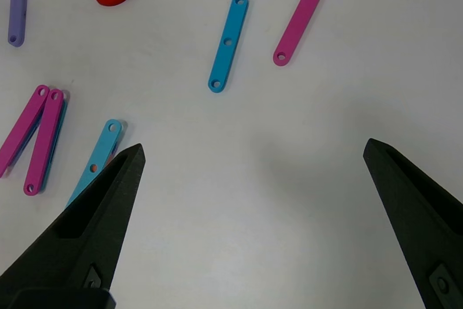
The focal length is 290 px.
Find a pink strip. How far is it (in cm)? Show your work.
Position in the image: (55, 100)
Endpoints: (30, 195), (58, 89)
Apparent size = √((58 − 30)² + (195 − 89)²) = 110 px
Actual size ≈ 12.8 cm
Depth = focal length × actual size ÷ apparent size = 290 × 12.8 ÷ 110 = 33.7 cm
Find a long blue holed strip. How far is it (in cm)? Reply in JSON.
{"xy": [225, 60], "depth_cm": 31.4}
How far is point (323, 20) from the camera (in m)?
0.309
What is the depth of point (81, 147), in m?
0.337
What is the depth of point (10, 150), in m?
0.340
